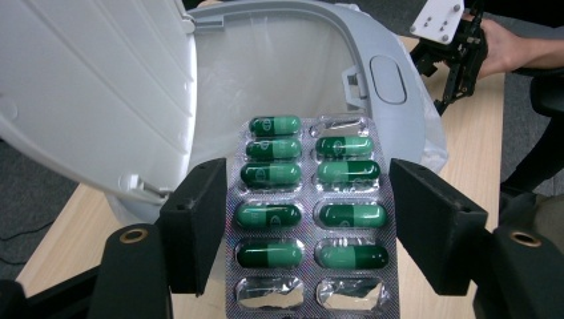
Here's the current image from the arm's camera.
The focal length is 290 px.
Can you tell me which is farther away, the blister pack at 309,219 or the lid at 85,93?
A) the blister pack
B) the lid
B
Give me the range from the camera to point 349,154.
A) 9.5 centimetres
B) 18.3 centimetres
A
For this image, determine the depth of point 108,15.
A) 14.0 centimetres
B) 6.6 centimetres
A
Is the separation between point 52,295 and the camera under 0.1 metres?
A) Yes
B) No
A
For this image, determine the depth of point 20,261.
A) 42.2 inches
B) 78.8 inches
A
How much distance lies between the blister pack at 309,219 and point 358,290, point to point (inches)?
0.9 inches
